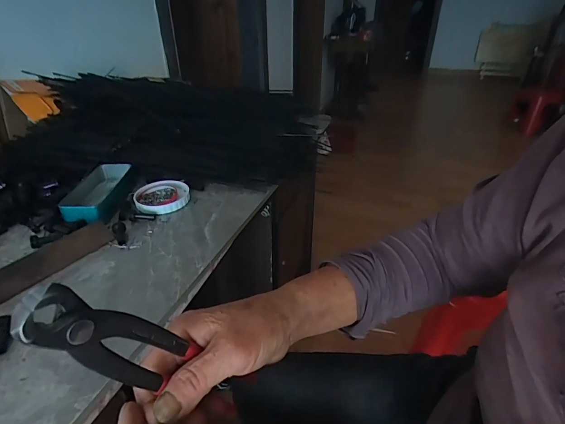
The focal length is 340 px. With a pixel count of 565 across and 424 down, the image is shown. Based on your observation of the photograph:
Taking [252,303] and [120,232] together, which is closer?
[252,303]

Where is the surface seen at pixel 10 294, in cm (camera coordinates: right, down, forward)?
(-31.8, 9.7, 39.6)

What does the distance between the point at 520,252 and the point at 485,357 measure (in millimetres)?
89

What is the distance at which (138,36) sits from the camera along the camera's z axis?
123.0 cm

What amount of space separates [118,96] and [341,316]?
2.218 ft

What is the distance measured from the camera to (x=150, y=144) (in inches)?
26.90

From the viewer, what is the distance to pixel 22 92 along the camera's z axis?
75.5cm

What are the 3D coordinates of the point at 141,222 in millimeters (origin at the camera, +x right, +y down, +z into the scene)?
(-225, 16, 542)

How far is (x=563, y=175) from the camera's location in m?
0.197

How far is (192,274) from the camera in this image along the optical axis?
0.432 metres

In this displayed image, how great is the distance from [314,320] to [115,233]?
0.360 metres

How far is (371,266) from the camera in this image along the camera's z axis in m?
0.313

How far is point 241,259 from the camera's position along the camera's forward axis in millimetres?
929

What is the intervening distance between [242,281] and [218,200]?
0.453 m

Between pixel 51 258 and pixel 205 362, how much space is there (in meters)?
0.338

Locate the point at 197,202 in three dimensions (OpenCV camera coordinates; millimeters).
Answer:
(-148, -16, 589)

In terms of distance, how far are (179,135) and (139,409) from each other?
57.0cm

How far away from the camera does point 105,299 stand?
0.392 m

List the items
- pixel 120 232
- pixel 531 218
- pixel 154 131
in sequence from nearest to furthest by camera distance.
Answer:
pixel 531 218 < pixel 120 232 < pixel 154 131

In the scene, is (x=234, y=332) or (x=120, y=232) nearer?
(x=234, y=332)

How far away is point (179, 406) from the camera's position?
0.663 ft

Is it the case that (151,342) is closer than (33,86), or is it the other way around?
(151,342)

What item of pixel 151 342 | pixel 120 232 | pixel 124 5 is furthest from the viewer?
pixel 124 5
